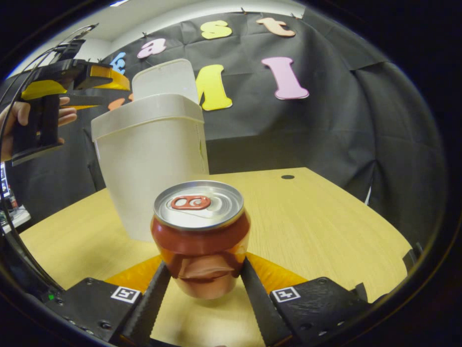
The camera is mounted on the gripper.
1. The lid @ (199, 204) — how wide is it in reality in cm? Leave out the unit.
5.1
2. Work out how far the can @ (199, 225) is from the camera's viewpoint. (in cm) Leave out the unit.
7.4
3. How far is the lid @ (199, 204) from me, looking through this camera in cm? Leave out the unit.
8.8
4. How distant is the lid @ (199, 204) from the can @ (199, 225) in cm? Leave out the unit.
1.7
